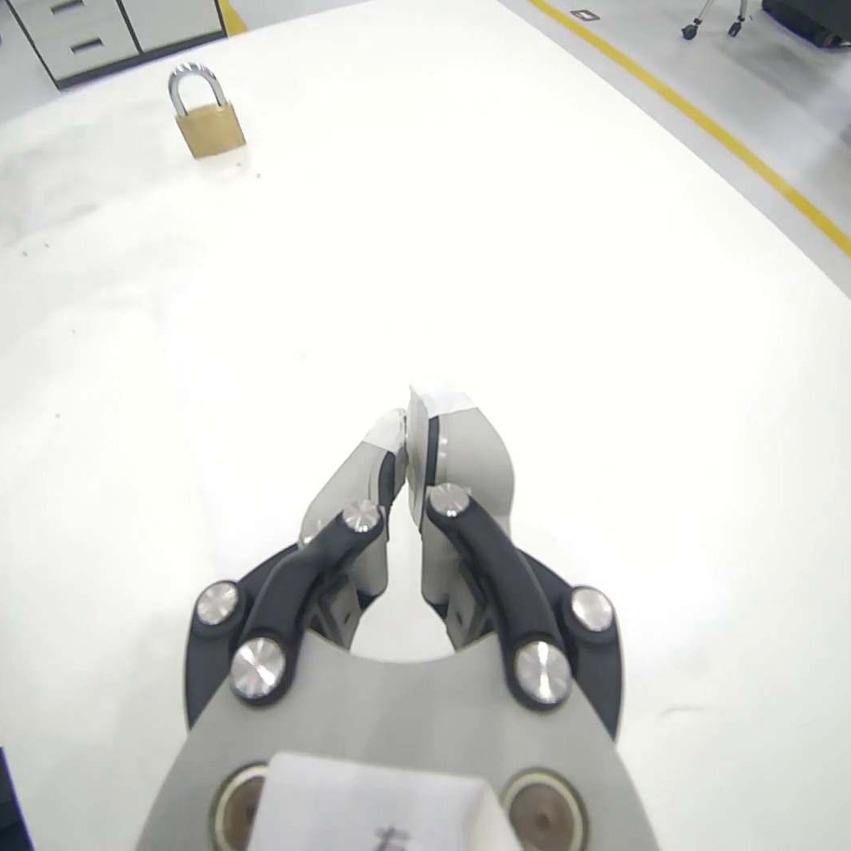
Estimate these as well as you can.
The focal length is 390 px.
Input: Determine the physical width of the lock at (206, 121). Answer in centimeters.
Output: 4.3
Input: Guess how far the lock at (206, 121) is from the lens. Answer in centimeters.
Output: 29.0
